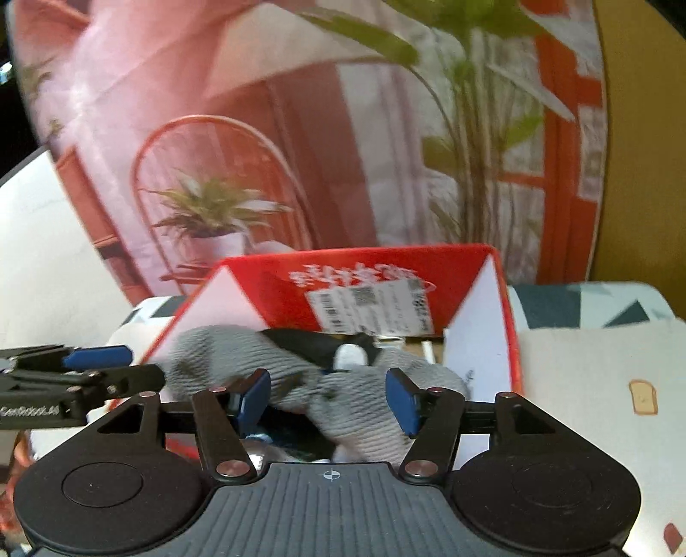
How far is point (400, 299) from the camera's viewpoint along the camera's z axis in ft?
1.133

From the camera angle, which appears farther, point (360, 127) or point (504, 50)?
point (360, 127)

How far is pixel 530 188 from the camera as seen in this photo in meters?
0.418

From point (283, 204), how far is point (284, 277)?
250mm

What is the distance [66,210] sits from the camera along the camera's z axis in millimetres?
867

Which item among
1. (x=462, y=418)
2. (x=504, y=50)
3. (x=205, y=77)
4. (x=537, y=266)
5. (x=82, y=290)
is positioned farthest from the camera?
(x=82, y=290)

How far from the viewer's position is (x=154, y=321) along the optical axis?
590 millimetres

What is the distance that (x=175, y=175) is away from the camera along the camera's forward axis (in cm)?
58.4

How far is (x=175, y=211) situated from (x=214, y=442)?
2.324 ft

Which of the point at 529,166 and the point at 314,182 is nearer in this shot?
the point at 529,166

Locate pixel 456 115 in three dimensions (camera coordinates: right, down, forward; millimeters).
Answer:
(183, -267, 390)

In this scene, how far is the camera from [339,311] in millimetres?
387

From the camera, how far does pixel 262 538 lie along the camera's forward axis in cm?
3.9

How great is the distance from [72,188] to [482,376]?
3.503ft

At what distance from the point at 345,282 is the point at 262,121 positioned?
331 millimetres

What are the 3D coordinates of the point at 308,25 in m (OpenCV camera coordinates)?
(-0.034, -0.406, 0.349)

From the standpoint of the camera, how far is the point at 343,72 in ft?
1.287

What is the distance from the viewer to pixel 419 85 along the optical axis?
377mm

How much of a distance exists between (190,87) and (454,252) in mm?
525

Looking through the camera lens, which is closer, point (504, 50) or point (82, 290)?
point (504, 50)

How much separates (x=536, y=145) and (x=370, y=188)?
0.285 m

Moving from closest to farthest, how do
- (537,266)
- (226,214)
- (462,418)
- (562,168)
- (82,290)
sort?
(462,418) → (562,168) → (537,266) → (226,214) → (82,290)

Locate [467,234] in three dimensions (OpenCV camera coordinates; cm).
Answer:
(23.5, -11.1, 51.4)
